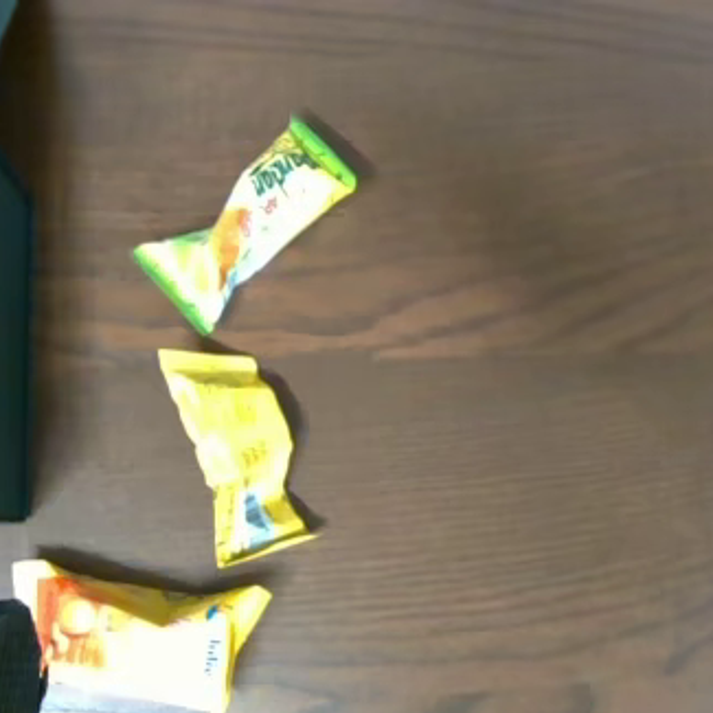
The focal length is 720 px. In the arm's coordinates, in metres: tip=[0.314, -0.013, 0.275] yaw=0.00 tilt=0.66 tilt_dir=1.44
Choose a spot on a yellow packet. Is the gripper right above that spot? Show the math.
Yellow packet: pixel (231, 413)
Where the gripper would land: (316, 581)
Offset right in the image ≈ -0.045 m
Offset up in the image ≈ 0.081 m
Image right, in the arm's axes = (cos(yaw), sin(yaw)) = (cos(0.00), sin(0.00)) = (1.000, 0.000)
Image up, in the arm's axes = (-sin(yaw), cos(yaw)) = (0.000, 1.000)
Move = offset right × image right + offset up × image up = -0.045 × (1.000, 0.000) + 0.081 × (0.000, 1.000) = (-0.045, 0.081) m
Target = tip + move = (0.314, -0.013) + (-0.045, 0.081) = (0.269, 0.068) m
Distance to move = √((-0.045)² + 0.081²) = 0.093 m
Lined up (within 0.02 m)? 0.093 ≥ 0.02, so no
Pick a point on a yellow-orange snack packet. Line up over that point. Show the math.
Yellow-orange snack packet: pixel (123, 654)
Where the gripper would land: (316, 581)
Offset right in the image ≈ -0.088 m
Offset up in the image ≈ -0.033 m
Image right, in the arm's axes = (cos(yaw), sin(yaw)) = (cos(0.00), sin(0.00)) = (1.000, 0.000)
Image up, in the arm's axes = (-sin(yaw), cos(yaw)) = (0.000, 1.000)
Move = offset right × image right + offset up × image up = -0.088 × (1.000, 0.000) + (-0.033) × (0.000, 1.000) = (-0.088, -0.033) m
Target = tip + move = (0.314, -0.013) + (-0.088, -0.033) = (0.226, -0.046) m
Distance to move = √((-0.088)² + (-0.033)²) = 0.094 m
Lined up already (within 0.02 m)? 0.094 ≥ 0.02, so no
